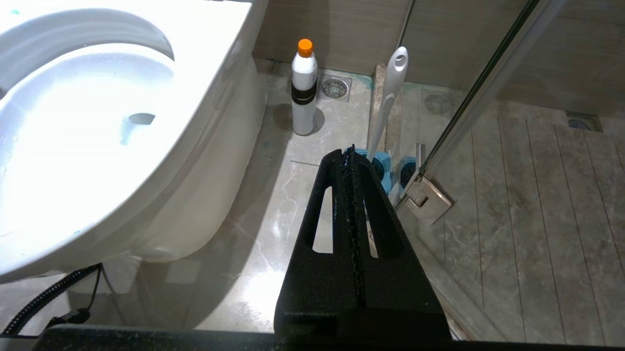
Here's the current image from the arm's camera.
Question: From where this photo was taken, how far away is the holder seen at column 383, row 164? (Unit: cm) Number only.
Answer: 60.2

Question: What's the z-distance of the metal hinge seen at column 428, row 197 from the camera? (Unit: cm) Number only.
Answer: 44.5

Question: Which of the two, the point at column 361, row 83 or the point at column 123, row 319, is further from the camera?
Answer: point at column 361, row 83

Question: Tell me how far it is between the metal hinge seen at column 428, row 197 and the point at column 361, row 83. (Unit: cm) Number only.
Answer: 55.9

Question: closer to camera: the point at column 22, row 38 or the cleaner seen at column 304, row 87?
Answer: point at column 22, row 38

Question: How much is the distance from the holder seen at column 383, row 164 to the cleaner seen at column 304, row 87? (Unit: cm) Number only.
Answer: 24.7

